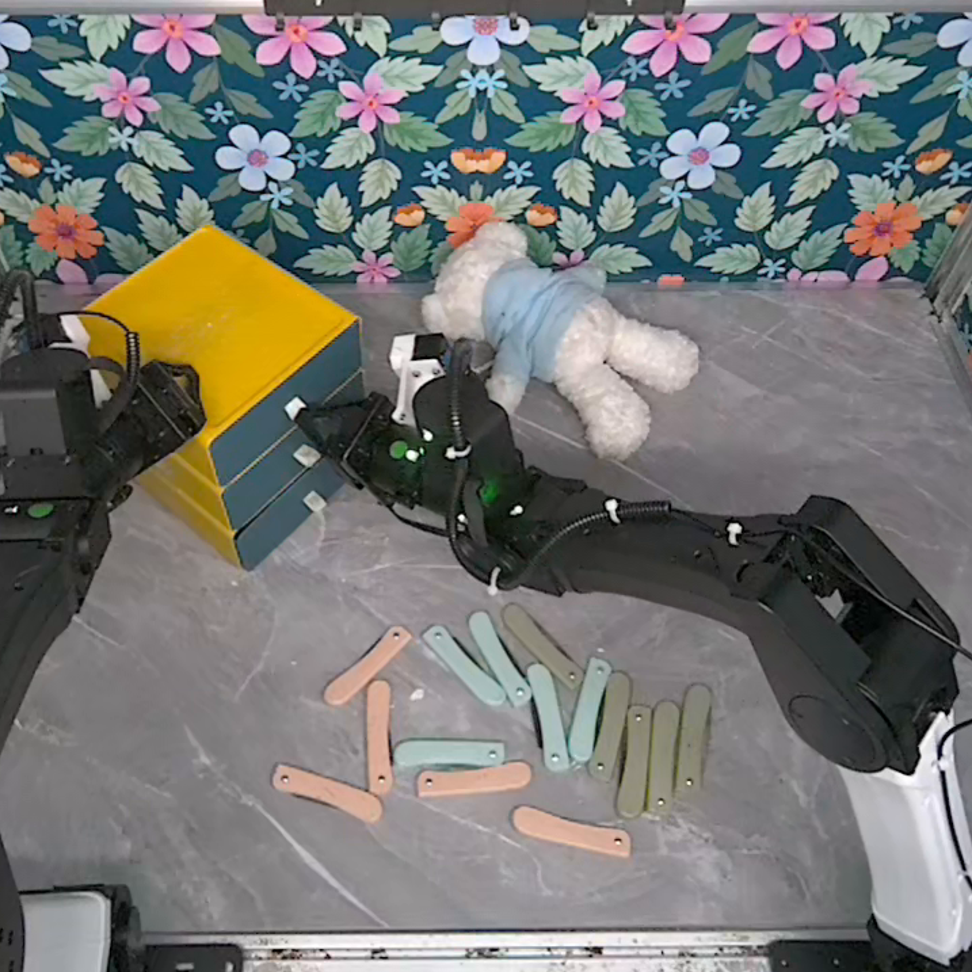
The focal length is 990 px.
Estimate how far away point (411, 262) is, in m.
1.229
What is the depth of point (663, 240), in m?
1.206
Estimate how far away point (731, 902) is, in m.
0.800
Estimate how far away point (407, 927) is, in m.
0.792
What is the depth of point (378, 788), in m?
0.849
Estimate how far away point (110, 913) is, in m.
0.659
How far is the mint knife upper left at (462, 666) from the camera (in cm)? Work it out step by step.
Real size ≈ 9.5 cm
Endpoints: (427, 627), (498, 705)
Apparent size = √((498 - 427)² + (705 - 627)²) = 105 px
Distance from the camera = focal length × real size / apparent size = 990 × 9.5 / 105 = 89.6 cm
